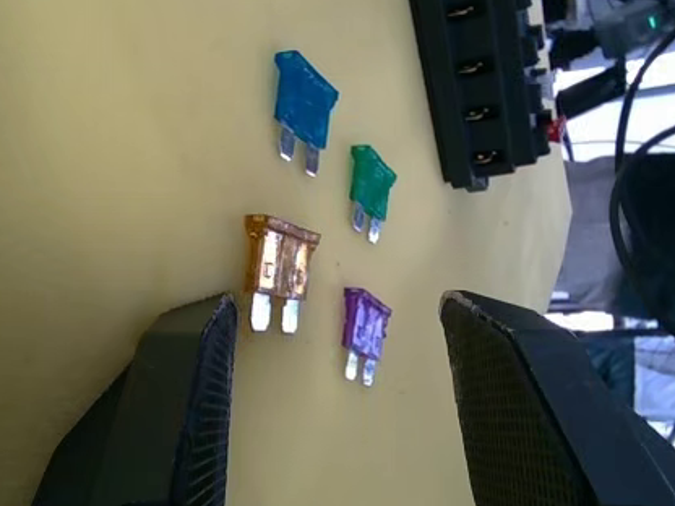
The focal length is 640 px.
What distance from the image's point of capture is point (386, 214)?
17.2 cm

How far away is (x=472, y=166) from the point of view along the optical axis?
21.9 centimetres

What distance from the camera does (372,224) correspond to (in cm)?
16.1

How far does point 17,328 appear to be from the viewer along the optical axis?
2.70 inches

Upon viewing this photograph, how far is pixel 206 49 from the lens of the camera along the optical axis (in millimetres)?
102

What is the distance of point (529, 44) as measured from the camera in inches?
8.18

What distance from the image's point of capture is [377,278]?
0.536 feet

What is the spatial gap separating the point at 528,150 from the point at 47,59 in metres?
0.17

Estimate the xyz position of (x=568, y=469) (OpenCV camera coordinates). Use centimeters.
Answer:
(2.1, 2.0, 6.1)

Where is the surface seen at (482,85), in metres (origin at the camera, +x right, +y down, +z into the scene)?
(0.046, -0.054, 0.210)

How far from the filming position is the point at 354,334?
0.467 ft

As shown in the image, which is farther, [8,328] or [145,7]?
[145,7]

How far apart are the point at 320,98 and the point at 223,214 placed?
0.04 metres

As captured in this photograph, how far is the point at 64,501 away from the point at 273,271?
0.06m

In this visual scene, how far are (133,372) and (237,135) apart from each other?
51mm

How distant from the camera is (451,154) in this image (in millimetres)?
218

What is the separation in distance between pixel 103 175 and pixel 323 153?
0.219 feet

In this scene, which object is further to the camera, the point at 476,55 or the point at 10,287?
the point at 476,55

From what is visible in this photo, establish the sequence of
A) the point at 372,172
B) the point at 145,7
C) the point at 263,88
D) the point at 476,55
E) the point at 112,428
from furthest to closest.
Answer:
the point at 476,55 → the point at 372,172 → the point at 263,88 → the point at 145,7 → the point at 112,428

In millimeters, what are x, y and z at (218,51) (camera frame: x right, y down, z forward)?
(-20, -34, 105)

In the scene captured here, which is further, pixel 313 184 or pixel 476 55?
pixel 476 55

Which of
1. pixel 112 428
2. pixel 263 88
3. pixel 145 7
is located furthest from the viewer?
pixel 263 88

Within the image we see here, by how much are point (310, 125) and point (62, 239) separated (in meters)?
0.07
